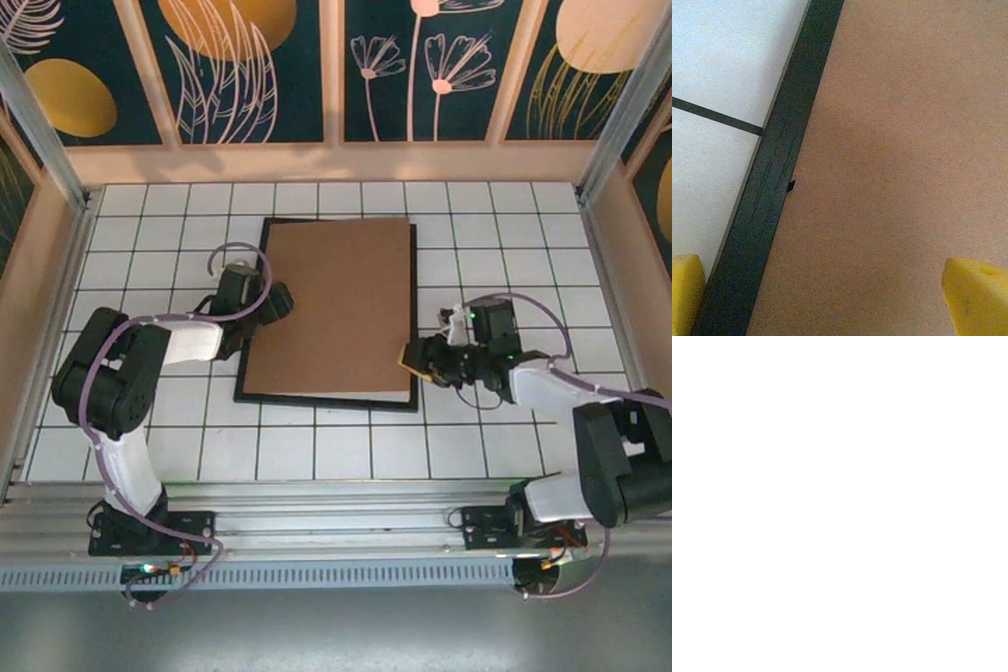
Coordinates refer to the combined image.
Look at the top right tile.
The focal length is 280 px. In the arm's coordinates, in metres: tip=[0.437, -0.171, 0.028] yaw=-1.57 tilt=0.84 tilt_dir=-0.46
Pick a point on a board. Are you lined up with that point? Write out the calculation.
Board: at (925, 140)
Going straight down, the gripper lands at: (803, 267)
Gap right in the picture ≈ 0.073 m
Gap up in the picture ≈ 0.065 m
Picture right, in the arm's axes = (cos(yaw), sin(yaw)) = (cos(-1.57), sin(-1.57)) = (0.001, -1.000)
Picture up, in the arm's axes = (-sin(yaw), cos(yaw)) = (1.000, 0.001)
Move = gap right · picture right + gap up · picture up = 0.073 · (0.001, -1.000) + 0.065 · (1.000, 0.001) = (0.065, -0.073) m
Target = tip + move = (0.437, -0.171) + (0.065, -0.073) = (0.502, -0.244) m
Distance to move = √(0.065² + (-0.073)²) = 0.098 m
Lined up (within 0.02 m)? 0.098 ≥ 0.02, so no
